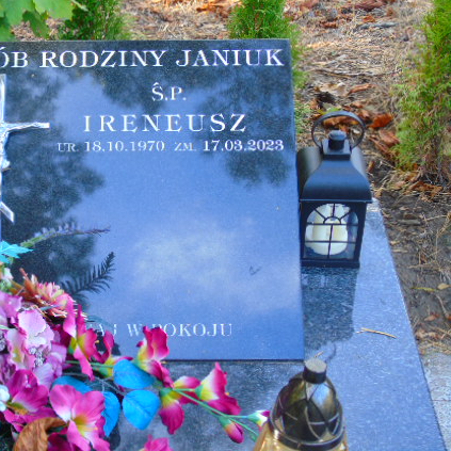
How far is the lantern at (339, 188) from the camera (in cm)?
185.5
